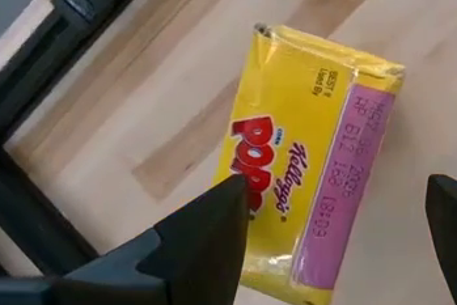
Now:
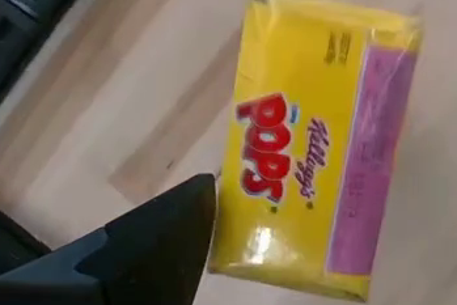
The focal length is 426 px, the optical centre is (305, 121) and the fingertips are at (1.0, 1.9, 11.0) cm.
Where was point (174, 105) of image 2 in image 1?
[199, 112]
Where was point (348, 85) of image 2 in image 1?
[330, 117]
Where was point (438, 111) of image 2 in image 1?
[443, 151]
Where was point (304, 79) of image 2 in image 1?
[292, 106]
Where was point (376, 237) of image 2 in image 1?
[341, 256]
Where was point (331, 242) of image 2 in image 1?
[299, 255]
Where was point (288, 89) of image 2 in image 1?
[276, 114]
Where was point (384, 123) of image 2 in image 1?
[358, 155]
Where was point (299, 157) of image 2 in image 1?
[279, 174]
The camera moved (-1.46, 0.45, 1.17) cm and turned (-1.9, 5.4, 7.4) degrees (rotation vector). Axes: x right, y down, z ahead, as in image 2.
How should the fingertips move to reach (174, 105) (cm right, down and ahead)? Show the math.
In image 1: (199, 112)
Lens distortion: small
Corrected for the turn = (199, 112) rotated by (1.9, -5.4, -7.4) degrees = (154, 114)
Shift in x = 154 - 174 = -20 px
Pixels from centre = 154 - 305 = -151 px
Depth = (focal length * move right - pixels from centre * move ahead) / shift = (426 * (-1.46) - (-151) * 1.17) / (-20) = (-621.96 - (-176.67)) / (-20) = -445.29 / (-20) = 22.3 cm
Right of the camera = (x - centre x) * depth / focal length = (174 - 305) * 22.3 / 426 = -6.9 cm
Down from the camera = (y - centre y) * depth / focal length = (105 - 121) * 22.3 / 426 = -0.8 cm
From the fingertips = (right, down, depth) - fingertips = (-6.9, -0.8, 22.3) - (1.0, 1.9, 11.0) = (-7.9, -2.7, 11.3) cm
Between the fingers? no
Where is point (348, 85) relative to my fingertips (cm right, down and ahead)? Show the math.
In image 1: (330, 117)
Lens distortion: small
Corrected for the turn = (330, 117) rotated by (1.9, -5.4, -7.4) degrees = (288, 102)
Shift in x = 288 - 348 = -60 px
Pixels from centre = 288 - 305 = -17 px
Depth = (focal length * move right - pixels from centre * move ahead) / shift = (426 * (-1.46) - (-17) * 1.17) / (-60) = (-621.96 - (-19.89)) / (-60) = -602.07 / (-60) = 10.0 cm
Right of the camera = (x - centre x) * depth / focal length = (348 - 305) * 10.0 / 426 = 1.0 cm
Down from the camera = (y - centre y) * depth / focal length = (85 - 121) * 10.0 / 426 = -0.8 cm
From the fingertips = (right, down, depth) - fingertips = (1.0, -0.8, 10.0) - (1.0, 1.9, 11.0) = (0.0, -2.7, -1.0) cm
Between the fingers? no
